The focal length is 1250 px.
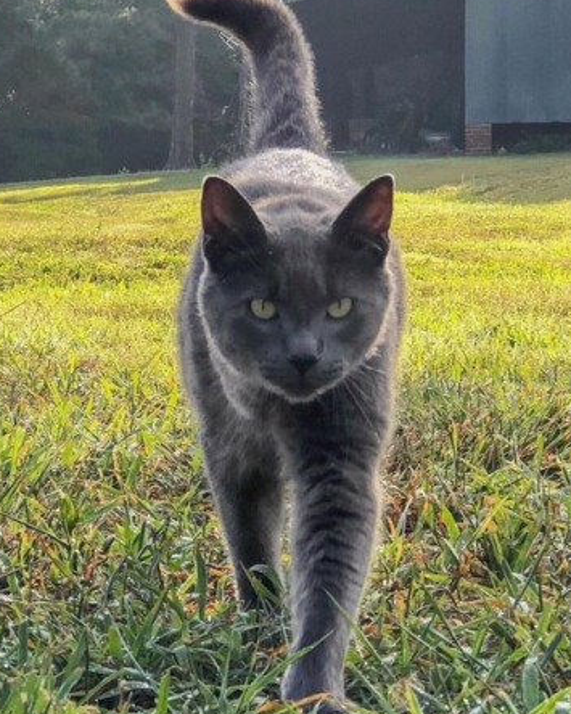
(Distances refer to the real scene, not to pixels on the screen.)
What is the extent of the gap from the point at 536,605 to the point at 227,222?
0.86m

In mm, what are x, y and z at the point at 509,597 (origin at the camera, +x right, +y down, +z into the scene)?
(373, 401, 2121)

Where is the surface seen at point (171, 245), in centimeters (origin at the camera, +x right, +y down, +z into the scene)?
(-74, -72, 805)

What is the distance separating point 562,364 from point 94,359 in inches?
56.9

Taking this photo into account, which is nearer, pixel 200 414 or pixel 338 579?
pixel 338 579

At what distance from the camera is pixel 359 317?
7.62 ft

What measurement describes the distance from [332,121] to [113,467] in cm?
2287

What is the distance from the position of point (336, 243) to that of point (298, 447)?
1.25 ft

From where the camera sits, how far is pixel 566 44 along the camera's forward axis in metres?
19.9

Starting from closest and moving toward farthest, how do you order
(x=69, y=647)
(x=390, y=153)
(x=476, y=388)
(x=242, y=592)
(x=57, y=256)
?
(x=69, y=647) < (x=242, y=592) < (x=476, y=388) < (x=57, y=256) < (x=390, y=153)

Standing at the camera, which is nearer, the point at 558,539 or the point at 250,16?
the point at 558,539

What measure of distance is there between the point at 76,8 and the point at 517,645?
2388 cm

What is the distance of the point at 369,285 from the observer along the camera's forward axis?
2.37m

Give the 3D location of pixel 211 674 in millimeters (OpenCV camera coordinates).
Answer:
(-114, 490, 1952)

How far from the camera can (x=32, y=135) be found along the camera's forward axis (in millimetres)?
29208

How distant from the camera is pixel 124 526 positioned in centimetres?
244

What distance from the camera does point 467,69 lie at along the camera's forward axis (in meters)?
20.5

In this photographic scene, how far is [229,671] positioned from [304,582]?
8.0 inches

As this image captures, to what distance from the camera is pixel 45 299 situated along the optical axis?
569 centimetres

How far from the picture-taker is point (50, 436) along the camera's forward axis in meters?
2.95

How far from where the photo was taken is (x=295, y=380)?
218cm

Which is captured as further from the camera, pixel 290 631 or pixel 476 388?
pixel 476 388

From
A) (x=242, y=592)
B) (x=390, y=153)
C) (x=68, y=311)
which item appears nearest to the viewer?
(x=242, y=592)
